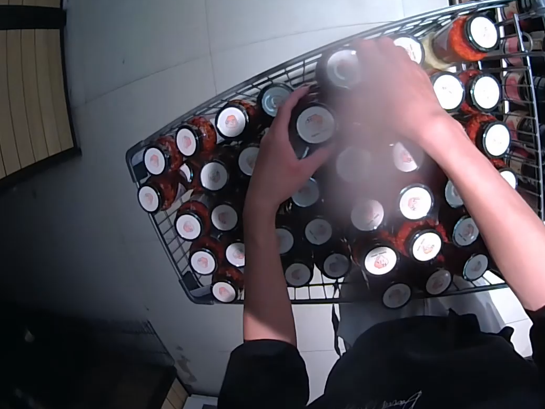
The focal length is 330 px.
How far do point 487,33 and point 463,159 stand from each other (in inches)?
9.26

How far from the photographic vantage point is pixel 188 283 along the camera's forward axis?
0.713m

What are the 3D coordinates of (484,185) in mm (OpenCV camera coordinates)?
(195, -18, 255)

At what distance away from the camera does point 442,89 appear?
36.6 centimetres

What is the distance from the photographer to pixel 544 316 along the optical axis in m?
0.215

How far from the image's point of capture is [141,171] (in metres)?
0.633

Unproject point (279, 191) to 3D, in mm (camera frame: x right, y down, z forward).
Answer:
(8, -15, 398)

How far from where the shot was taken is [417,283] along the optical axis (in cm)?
45.5

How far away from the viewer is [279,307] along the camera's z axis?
0.416 m

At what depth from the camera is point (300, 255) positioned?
0.601 meters

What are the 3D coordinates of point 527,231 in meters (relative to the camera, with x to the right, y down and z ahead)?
(0.230, 0.026, 0.229)

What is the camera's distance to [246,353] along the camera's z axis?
0.398 m

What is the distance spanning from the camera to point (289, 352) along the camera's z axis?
1.310 ft
